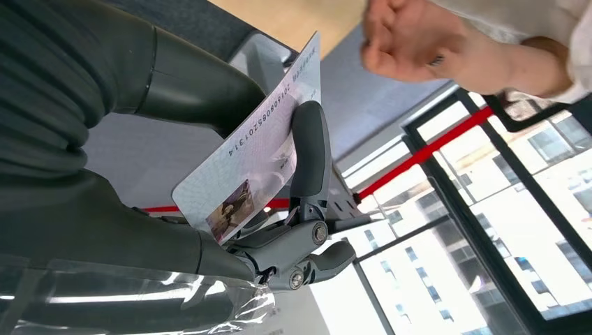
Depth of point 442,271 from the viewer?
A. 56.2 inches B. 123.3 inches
B.
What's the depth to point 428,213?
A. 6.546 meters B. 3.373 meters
B.
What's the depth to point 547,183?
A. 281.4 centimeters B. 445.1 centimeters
A.
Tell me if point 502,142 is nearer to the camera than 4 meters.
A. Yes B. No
A.
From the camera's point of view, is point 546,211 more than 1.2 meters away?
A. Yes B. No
A.
